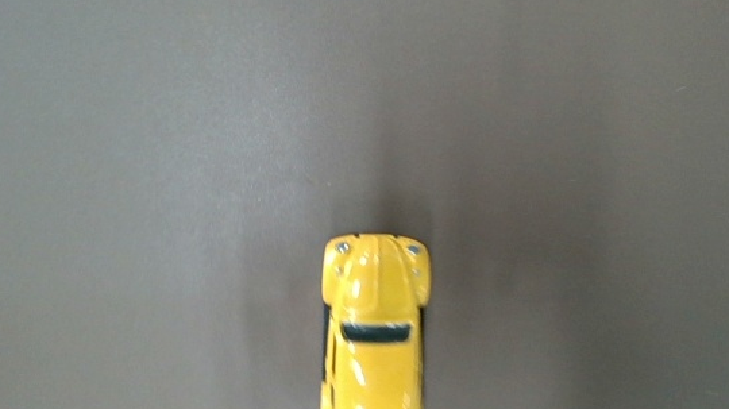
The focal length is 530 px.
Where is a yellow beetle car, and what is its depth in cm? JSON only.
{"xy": [374, 273], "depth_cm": 21.8}
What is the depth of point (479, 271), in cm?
24.6
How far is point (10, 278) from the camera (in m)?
0.231
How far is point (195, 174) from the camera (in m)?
0.231
